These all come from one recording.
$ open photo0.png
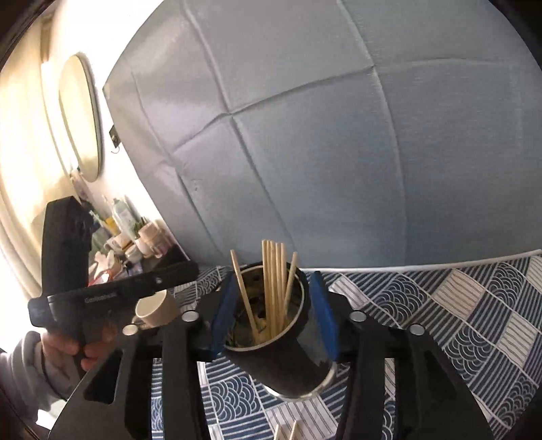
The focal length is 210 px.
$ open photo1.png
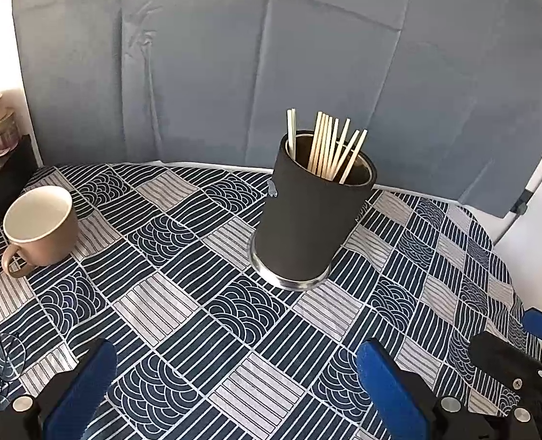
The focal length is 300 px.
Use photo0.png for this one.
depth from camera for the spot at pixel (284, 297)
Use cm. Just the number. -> 19.3
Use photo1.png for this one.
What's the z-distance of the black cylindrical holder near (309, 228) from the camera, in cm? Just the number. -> 31.0
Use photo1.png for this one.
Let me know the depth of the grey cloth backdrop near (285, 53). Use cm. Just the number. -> 38.9
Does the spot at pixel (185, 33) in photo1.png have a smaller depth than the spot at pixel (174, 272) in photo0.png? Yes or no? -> No.
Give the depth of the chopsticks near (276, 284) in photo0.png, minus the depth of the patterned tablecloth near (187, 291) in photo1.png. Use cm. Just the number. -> -13.5
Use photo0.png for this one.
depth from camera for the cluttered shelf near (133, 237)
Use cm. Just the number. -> 62.3
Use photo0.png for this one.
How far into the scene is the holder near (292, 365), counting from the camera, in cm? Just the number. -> 15.1
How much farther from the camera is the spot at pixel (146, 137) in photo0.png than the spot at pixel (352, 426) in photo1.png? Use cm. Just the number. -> 12.1
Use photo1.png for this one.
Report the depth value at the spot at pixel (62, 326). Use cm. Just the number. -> 25.7
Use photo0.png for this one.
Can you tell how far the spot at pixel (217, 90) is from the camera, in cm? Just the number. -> 25.6
